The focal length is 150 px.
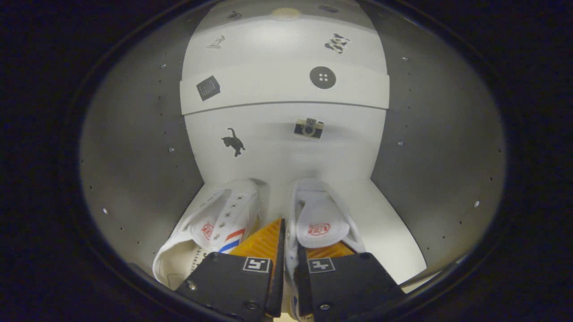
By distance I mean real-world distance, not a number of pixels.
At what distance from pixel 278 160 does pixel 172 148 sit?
0.577ft

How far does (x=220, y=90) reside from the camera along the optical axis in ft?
0.559

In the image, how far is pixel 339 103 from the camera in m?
0.191

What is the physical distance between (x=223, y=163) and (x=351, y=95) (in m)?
0.246

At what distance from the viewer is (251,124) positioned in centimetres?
20.5

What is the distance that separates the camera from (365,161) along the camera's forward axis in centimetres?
25.0

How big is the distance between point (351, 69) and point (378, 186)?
0.238m

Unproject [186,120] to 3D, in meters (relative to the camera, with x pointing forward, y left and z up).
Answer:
(0.189, 0.177, 0.090)

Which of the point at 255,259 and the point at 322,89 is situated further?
the point at 322,89

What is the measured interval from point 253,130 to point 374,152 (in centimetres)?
21.5

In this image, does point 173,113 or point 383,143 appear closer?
point 173,113

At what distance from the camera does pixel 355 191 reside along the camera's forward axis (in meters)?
0.246

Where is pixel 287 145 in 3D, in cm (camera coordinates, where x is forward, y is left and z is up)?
(22.6, 0.5, 3.9)

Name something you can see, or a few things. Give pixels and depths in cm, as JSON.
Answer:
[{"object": "shoe cabinet", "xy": [384, 223], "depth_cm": 16.7}]

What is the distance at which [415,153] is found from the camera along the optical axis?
14.2 centimetres

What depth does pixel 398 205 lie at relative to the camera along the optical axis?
17.5cm

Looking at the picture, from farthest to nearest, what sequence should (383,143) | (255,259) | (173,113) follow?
(383,143) > (173,113) > (255,259)

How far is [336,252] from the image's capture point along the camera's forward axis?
0.263ft
